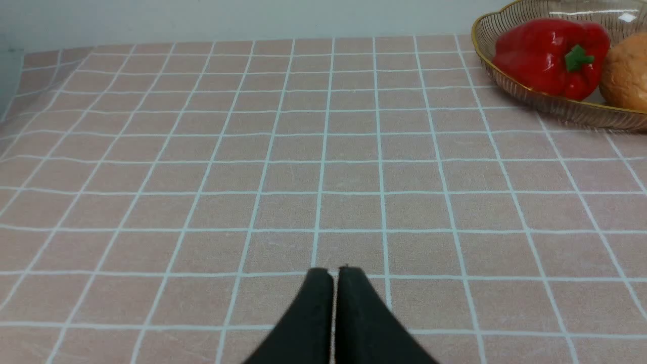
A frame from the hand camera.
3D distance between pixel (631, 143) and pixel (465, 23) (metres) = 0.250
pixel (465, 23) depth (metres) = 0.554
depth at pixel (334, 162) (metres) = 0.375
real distance pixel (80, 120) to pixel (334, 162) (metres) = 0.251
estimated depth of pixel (80, 120) (metres) = 0.436
estimated 3D distance, pixel (166, 335) to pixel (242, 297) (metres) = 0.047
